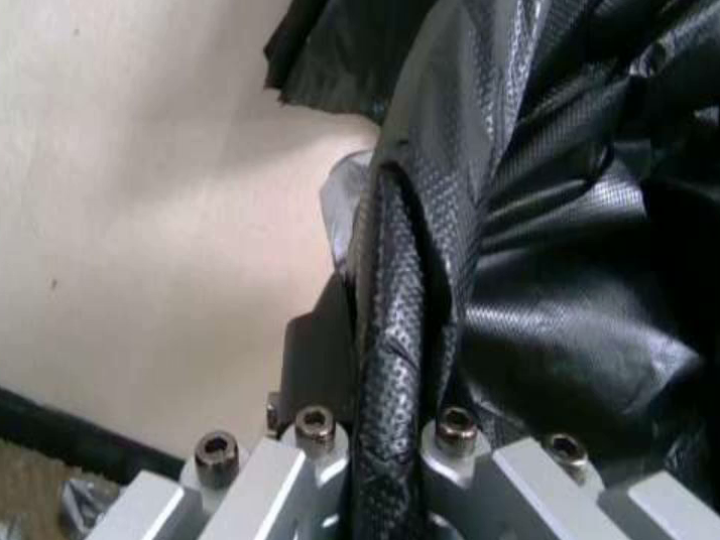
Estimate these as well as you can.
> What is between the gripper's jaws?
Shiny black textured material
> Less than 19 cm between the lens and the spot at pixel (42, 255)? Yes or no?
No
> which one closer to camera, the spot at pixel (410, 1) or the spot @ (388, 355)?
That's the spot @ (388, 355).
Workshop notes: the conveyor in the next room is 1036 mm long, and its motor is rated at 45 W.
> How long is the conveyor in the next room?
1036 mm
> Please report the distance between the lens and the spot at pixel (374, 397). Answer in centimetres. Round it.
It's about 10 cm away.
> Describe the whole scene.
A metal gripper with visible bolts reaches in from the bottom of the view, with crumpled, shiny black material between its jaws and spread over the right side. To the left is a plain, pale surface with a dark edge at the lower left. A patch of brown and a bit of something silvery-grey show beyond that edge.
